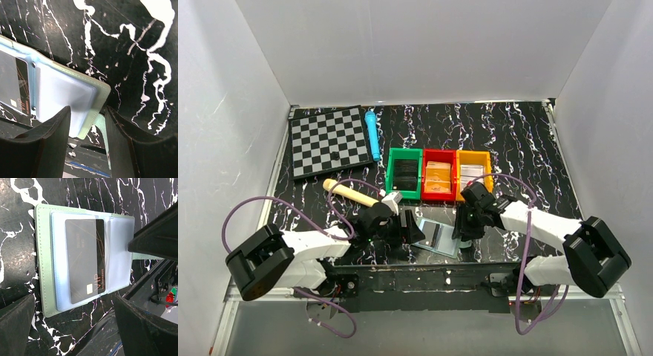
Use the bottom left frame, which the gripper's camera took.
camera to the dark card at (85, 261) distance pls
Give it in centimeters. 17.5 cm
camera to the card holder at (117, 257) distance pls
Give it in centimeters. 21.6 cm
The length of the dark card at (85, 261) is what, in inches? 3.3 in
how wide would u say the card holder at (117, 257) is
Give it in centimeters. 10.3 cm
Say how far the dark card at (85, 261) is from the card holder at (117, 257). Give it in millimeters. 62 mm
